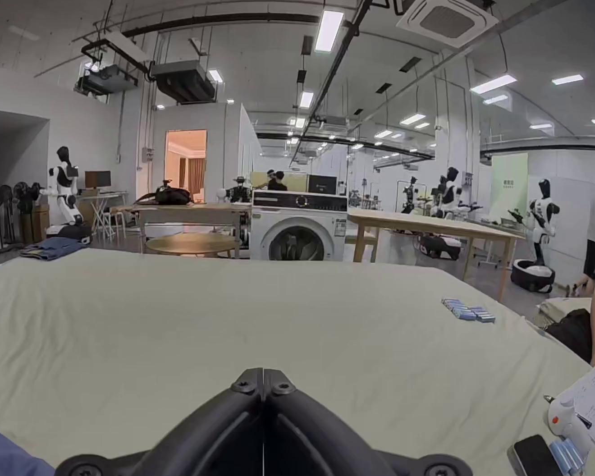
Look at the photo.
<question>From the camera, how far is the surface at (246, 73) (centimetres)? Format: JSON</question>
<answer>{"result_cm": 737.4}</answer>
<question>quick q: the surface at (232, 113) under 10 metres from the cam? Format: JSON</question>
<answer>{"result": true}</answer>
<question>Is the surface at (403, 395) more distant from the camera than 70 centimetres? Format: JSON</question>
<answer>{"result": false}</answer>
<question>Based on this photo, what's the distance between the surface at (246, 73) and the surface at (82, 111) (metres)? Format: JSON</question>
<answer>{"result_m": 5.374}</answer>
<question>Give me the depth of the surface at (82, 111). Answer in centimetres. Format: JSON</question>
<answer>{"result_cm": 374.7}</answer>
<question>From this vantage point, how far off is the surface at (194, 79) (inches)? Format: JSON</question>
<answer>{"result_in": 177.7}</answer>
